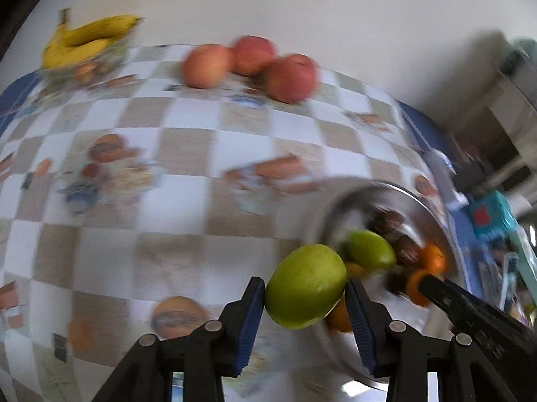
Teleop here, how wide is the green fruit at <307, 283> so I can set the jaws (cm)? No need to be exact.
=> 4 centimetres.
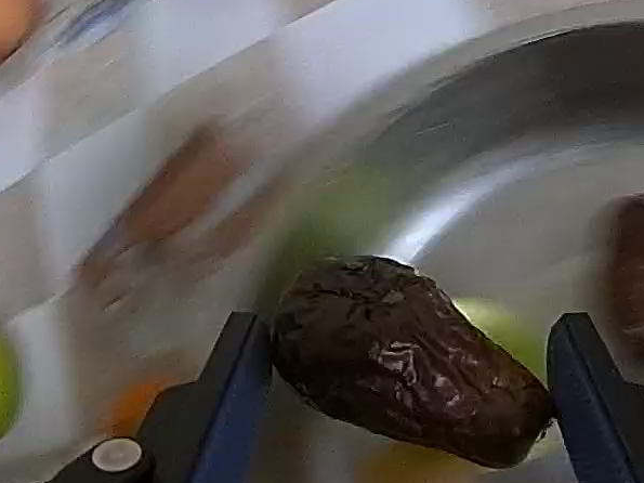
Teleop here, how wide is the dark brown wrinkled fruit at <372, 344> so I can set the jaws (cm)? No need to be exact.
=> 3 centimetres.
